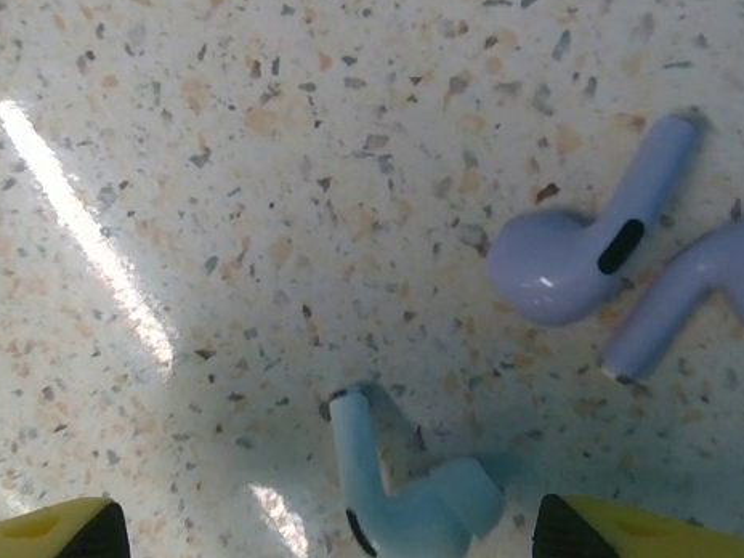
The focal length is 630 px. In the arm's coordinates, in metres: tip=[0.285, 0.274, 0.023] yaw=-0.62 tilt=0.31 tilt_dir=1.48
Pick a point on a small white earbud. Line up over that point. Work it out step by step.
Small white earbud: pixel (417, 533)
Where the gripper would land: (338, 501)
Gap right in the picture ≈ 0.012 m
Gap up in the picture ≈ -0.003 m
Picture right, in the arm's axes = (cos(yaw), sin(yaw)) = (cos(-0.62), sin(-0.62)) = (0.814, -0.581)
Picture up, in the arm's axes = (-sin(yaw), cos(yaw)) = (0.581, 0.814)
Move = gap right × picture right + gap up × picture up = 0.012 × (0.814, -0.581) + (-0.003) × (0.581, 0.814) = (0.008, -0.009) m
New position = tip + move = (0.285, 0.274) + (0.008, -0.009) = (0.293, 0.265) m
Length of the move = √(0.008² + (-0.009)²) = 0.012 m
Lined up before the move (within 0.02 m)? 0.012 < 0.02, so yes
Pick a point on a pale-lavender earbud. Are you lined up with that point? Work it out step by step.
Pale-lavender earbud: pixel (555, 263)
Where the gripper would land: (338, 501)
Gap right in the picture ≈ 0.030 m
Gap up in the picture ≈ 0.040 m
Picture right, in the arm's axes = (cos(yaw), sin(yaw)) = (cos(-0.62), sin(-0.62)) = (0.814, -0.581)
Picture up, in the arm's axes = (-sin(yaw), cos(yaw)) = (0.581, 0.814)
Move = gap right × picture right + gap up × picture up = 0.030 × (0.814, -0.581) + 0.040 × (0.581, 0.814) = (0.048, 0.015) m
New position = tip + move = (0.285, 0.274) + (0.048, 0.015) = (0.333, 0.289) m
Length of the move = √(0.048² + 0.015²) = 0.050 m
Lined up (within 0.02 m)? 0.050 ≥ 0.02, so no
